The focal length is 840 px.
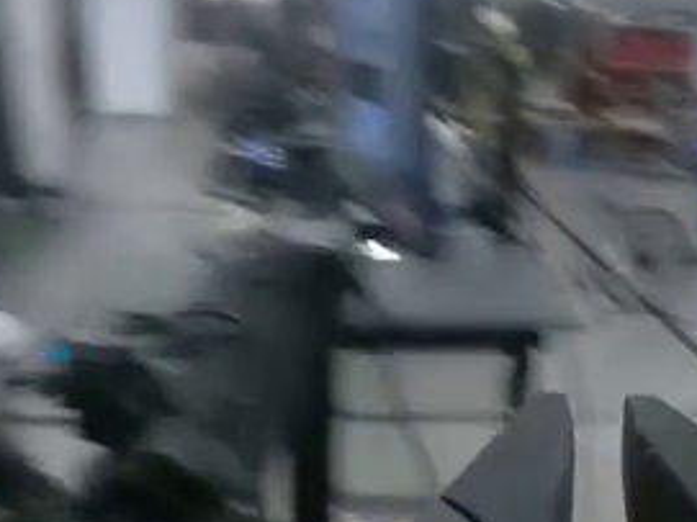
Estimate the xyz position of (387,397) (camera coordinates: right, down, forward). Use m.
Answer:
(0.142, 0.475, 2.939)

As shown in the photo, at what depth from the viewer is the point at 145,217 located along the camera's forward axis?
13.066 ft

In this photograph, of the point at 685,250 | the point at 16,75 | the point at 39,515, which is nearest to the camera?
the point at 39,515

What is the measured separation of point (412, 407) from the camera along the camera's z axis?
2871 millimetres

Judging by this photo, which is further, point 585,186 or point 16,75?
point 585,186

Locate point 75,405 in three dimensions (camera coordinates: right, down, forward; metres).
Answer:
(-0.151, 0.083, 0.514)

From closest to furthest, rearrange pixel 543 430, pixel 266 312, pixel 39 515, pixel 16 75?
pixel 543 430 → pixel 39 515 → pixel 266 312 → pixel 16 75

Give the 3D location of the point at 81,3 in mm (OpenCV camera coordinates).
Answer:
(-1140, -1126, 3997)

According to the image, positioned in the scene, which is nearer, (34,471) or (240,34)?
(34,471)

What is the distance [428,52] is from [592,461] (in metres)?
1.958

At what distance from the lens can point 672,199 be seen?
4.383m

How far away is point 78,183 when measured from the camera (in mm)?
4180

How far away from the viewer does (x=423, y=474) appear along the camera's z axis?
2446 mm

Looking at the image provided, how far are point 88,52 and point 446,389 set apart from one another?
90.74 inches

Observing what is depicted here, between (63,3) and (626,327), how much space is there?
9.278 feet

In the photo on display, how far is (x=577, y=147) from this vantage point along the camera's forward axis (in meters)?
4.482

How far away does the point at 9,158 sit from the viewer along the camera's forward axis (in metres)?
3.742

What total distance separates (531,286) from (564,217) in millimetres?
3413

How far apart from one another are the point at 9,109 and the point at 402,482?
234.1cm

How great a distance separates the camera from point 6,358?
150.7cm

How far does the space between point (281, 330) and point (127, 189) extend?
362.1 centimetres

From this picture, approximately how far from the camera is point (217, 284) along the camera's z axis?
2.253 feet

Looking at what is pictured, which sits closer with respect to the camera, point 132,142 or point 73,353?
point 73,353
